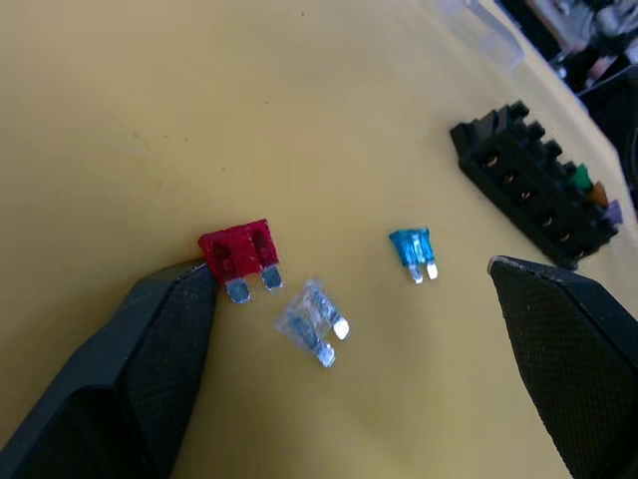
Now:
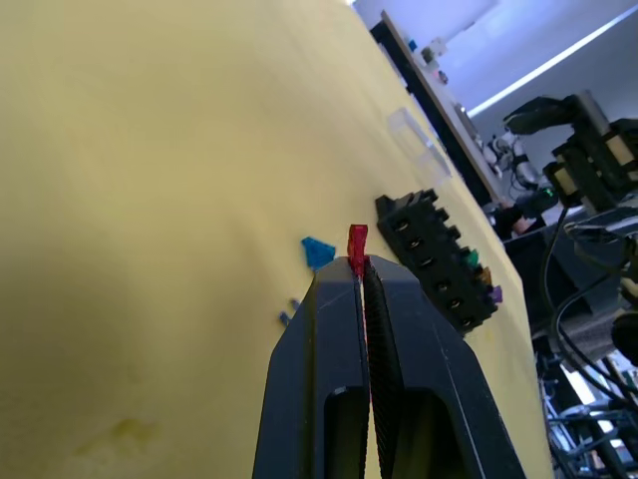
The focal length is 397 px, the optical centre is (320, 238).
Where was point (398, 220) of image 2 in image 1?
[484, 154]
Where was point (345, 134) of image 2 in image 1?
[397, 49]
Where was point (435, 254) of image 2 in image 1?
[534, 185]
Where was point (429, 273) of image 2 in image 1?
[528, 208]
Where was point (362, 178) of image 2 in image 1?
[428, 103]
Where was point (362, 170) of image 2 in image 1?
[426, 92]
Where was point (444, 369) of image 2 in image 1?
on the gripper
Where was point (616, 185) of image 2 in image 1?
out of view
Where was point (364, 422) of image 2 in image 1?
on the gripper
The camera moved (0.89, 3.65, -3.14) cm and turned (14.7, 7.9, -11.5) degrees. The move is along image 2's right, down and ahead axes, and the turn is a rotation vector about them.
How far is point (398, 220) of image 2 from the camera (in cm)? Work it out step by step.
Same point in image 1: (484, 154)
Lens distortion: small
With the camera's turn undone = (484, 154) rotated by (-14.7, -7.9, 11.5) degrees = (424, 285)
Shift in y = 285 - 220 = 65 px
Pixels from centre = 285 - 238 = 47 px
Depth = (focal length × move down - pixels from centre × move ahead) / shift = (397 × 3.65 - 47 × (-3.14)) / 65 = (1449.05 - (-147.58)) / 65 = 1596.63 / 65 = 24.6 cm
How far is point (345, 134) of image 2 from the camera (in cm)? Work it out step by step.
Same point in image 1: (397, 49)
Lens distortion: small
With the camera's turn undone = (397, 49) rotated by (-14.7, -7.9, 11.5) degrees = (361, 176)
Shift in y = 176 - 134 = 42 px
Pixels from centre = 176 - 238 = -62 px
Depth = (focal length × move down - pixels from centre × move ahead) / shift = (397 × 3.65 - (-62) × (-3.14)) / 42 = (1449.05 - 194.68) / 42 = 1254.37 / 42 = 29.9 cm
